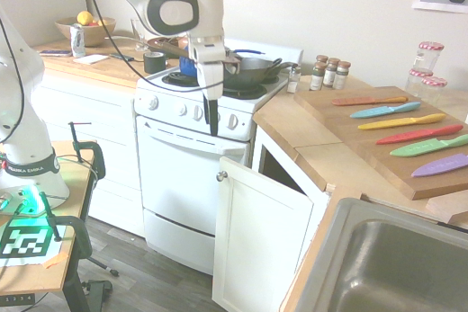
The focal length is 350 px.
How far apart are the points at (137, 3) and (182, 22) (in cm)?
15.5
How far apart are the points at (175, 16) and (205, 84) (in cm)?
14.7
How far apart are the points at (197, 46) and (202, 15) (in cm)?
6.2
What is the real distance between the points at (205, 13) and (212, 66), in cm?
11.2
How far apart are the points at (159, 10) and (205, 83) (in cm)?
17.0
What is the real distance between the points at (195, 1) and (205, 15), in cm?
3.6
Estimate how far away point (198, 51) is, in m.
0.77
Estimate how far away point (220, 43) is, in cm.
79.7
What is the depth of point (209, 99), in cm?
83.5
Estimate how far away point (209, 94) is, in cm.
79.6
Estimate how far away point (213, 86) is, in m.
0.79
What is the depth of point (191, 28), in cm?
76.8
